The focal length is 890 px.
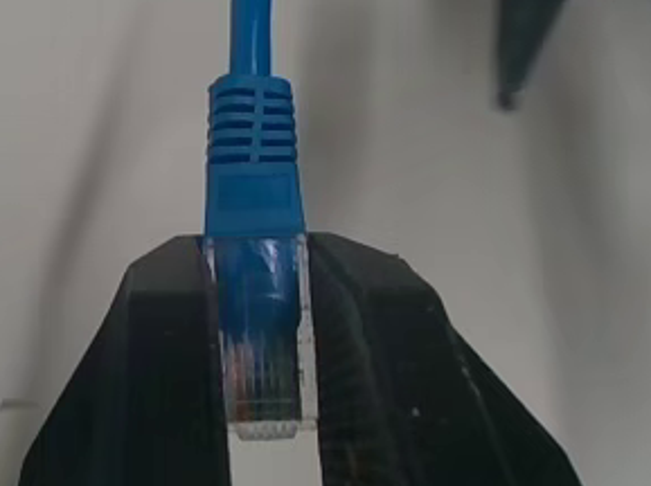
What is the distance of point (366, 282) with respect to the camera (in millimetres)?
84

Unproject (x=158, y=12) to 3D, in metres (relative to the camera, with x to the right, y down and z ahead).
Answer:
(-0.049, -0.069, 0.258)

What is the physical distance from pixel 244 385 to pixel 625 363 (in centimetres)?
16.6

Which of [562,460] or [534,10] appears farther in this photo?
[534,10]

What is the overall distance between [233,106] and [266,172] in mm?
10

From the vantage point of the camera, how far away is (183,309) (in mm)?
78

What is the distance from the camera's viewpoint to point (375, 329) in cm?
7.7

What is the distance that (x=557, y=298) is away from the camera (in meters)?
0.242

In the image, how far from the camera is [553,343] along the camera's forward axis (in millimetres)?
232

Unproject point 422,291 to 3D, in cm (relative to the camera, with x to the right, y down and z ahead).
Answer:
(0.8, 0.4, 8.3)

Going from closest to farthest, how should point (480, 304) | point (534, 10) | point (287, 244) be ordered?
1. point (287, 244)
2. point (534, 10)
3. point (480, 304)

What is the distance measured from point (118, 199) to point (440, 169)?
93mm

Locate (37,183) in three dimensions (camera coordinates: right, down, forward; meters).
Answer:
(-0.070, -0.014, 0.208)

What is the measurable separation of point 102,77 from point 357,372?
0.179 meters

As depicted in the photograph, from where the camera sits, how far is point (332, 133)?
0.822 feet

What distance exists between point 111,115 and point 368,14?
10.0 cm

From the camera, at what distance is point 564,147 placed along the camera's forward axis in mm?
280

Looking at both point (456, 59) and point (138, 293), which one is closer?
point (138, 293)

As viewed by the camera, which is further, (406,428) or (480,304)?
(480,304)

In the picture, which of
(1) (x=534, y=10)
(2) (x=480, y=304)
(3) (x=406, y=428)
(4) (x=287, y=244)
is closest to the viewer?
(3) (x=406, y=428)

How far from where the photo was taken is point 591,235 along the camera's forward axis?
0.856 feet

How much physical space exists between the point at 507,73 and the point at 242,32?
0.247 ft

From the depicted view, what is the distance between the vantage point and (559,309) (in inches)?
9.44
